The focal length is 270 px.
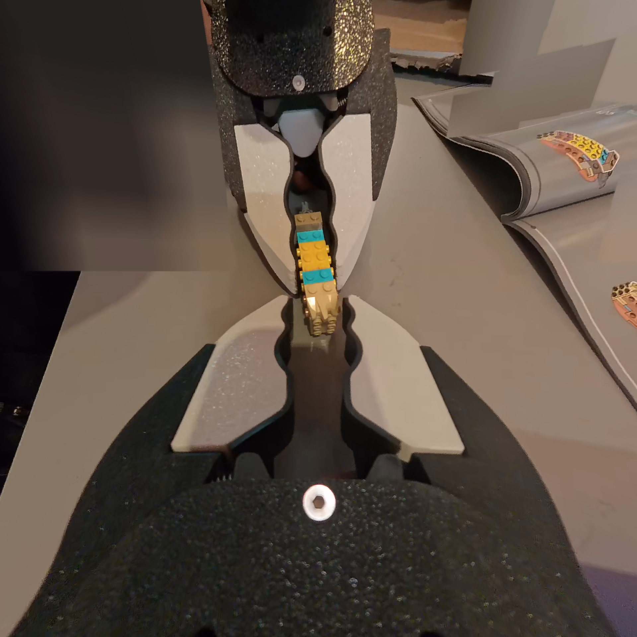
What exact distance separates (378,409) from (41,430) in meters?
0.20

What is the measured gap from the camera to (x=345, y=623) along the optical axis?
0.04m

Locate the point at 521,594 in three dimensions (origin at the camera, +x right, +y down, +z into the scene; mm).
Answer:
(30, 41, 40)

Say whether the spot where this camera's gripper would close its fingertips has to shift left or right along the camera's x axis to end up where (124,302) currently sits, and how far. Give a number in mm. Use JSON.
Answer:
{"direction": "left", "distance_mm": 134}

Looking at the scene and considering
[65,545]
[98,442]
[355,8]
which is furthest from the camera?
[98,442]

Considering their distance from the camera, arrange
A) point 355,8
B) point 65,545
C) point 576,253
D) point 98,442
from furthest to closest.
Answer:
point 576,253 > point 98,442 > point 355,8 > point 65,545

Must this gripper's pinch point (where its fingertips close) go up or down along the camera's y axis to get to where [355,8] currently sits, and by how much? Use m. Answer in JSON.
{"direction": "up", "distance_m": 0.126}

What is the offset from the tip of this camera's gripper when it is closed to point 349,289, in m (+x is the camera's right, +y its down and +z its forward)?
(0.021, -0.011, 0.041)

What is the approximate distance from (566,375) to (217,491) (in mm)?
199

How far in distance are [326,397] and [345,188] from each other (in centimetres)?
11.8

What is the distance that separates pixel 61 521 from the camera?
0.14 meters

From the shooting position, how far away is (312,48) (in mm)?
122

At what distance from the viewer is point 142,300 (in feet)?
0.61

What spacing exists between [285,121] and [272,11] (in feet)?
0.13

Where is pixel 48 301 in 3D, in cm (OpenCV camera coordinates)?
(-19.5, -1.2, 19.3)

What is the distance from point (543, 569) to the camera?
4.5 centimetres

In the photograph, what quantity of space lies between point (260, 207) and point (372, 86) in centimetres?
8.0

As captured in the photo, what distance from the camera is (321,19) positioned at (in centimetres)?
11.8

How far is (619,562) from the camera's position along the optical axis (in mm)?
126

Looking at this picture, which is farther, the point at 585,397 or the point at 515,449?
the point at 585,397

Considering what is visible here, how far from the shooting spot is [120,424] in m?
0.15

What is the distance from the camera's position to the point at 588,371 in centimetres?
15.9

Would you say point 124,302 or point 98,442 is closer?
point 98,442

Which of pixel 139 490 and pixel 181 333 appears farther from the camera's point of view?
pixel 181 333

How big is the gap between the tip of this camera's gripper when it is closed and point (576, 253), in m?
0.18

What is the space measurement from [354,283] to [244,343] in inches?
4.35

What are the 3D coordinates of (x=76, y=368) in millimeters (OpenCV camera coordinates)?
(-152, 31, 168)
